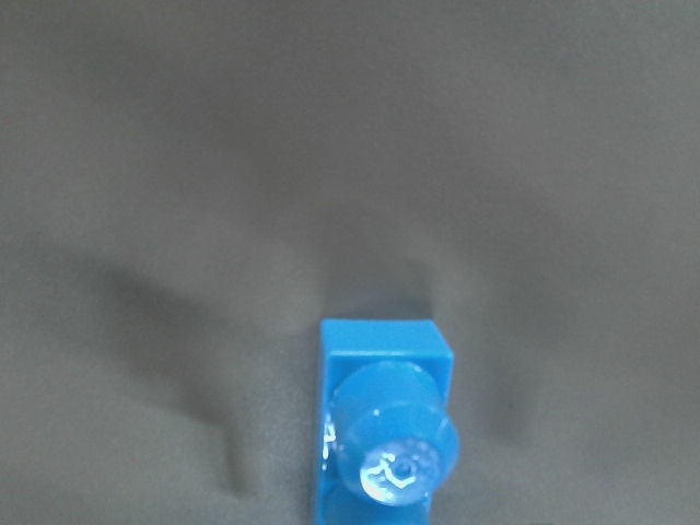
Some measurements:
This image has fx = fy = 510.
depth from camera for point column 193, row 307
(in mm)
about 133 millimetres
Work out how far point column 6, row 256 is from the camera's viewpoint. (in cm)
about 12.2 centimetres
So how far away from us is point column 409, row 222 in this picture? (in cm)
about 13.2 centimetres
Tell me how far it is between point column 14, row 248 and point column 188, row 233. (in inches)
about 1.6 inches
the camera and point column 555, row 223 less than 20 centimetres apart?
yes
